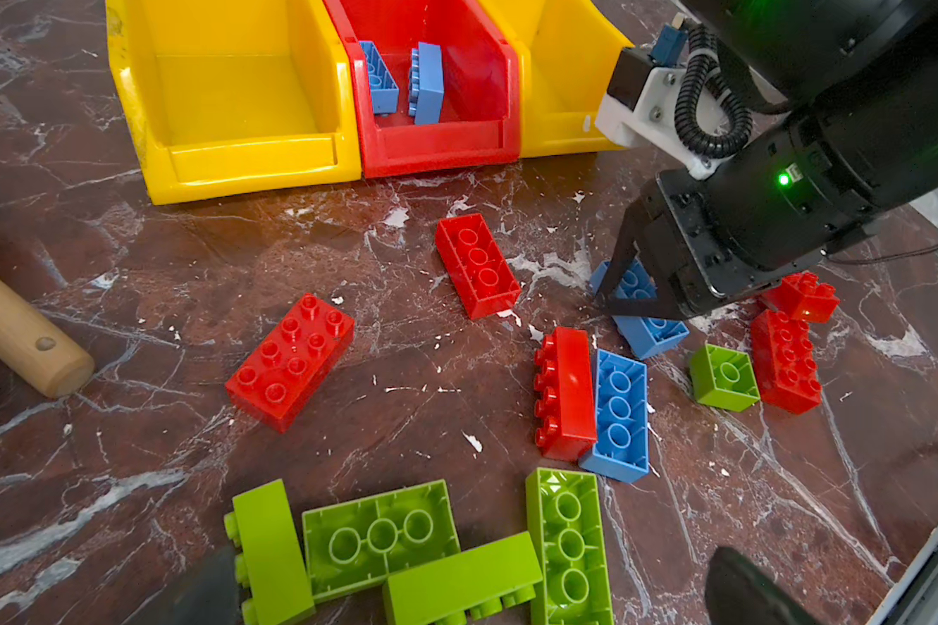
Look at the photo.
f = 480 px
Not the pixel distance, the real one: how far is the blue brick near (620, 458) from the long red lego near (291, 361) in m? Just the number.
Answer: 0.18
wondering how long the long red lego near (291, 361) is
(Unit: m) Just the number.
Answer: 0.07
How wide is the long red lego near (291, 361) where the fingers would close on it in m? Just the number.
Answer: 0.03
